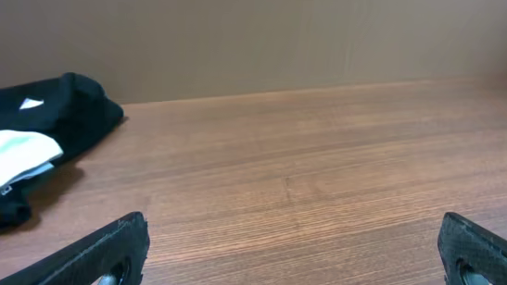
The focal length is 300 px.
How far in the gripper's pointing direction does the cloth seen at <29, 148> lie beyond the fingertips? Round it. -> About 23 cm.
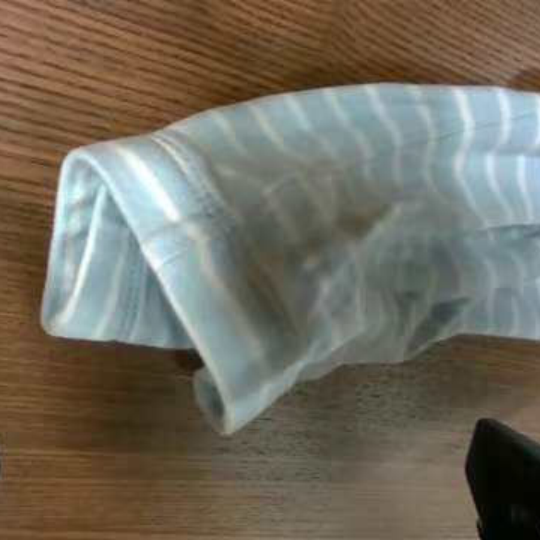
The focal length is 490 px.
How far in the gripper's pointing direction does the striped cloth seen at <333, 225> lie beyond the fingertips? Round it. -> About 7 cm.
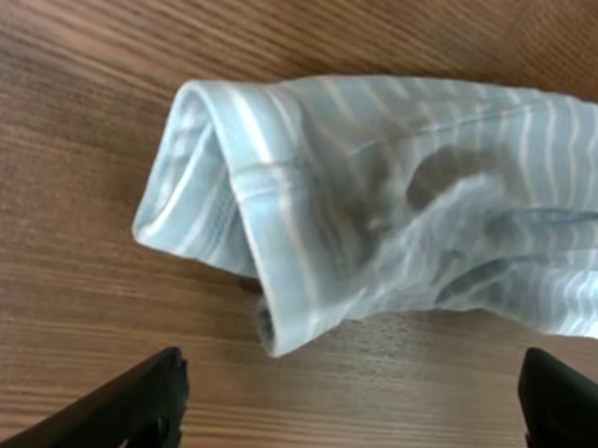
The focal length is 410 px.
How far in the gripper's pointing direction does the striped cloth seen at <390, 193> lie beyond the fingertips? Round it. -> About 6 cm.
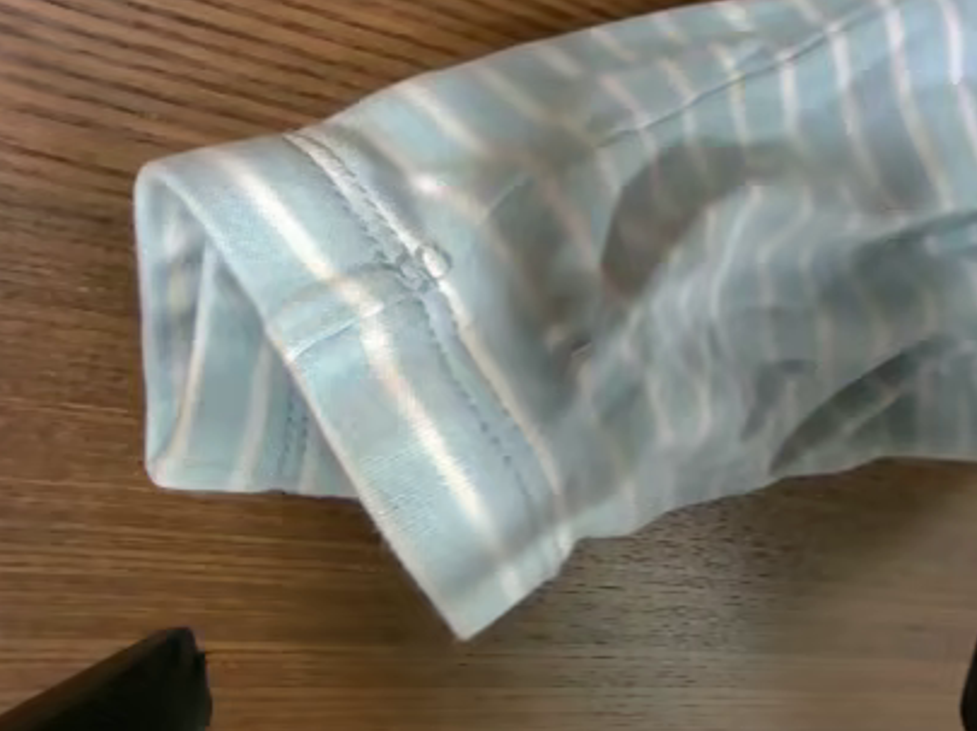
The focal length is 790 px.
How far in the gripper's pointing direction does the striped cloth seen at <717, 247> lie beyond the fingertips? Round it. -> About 6 cm.
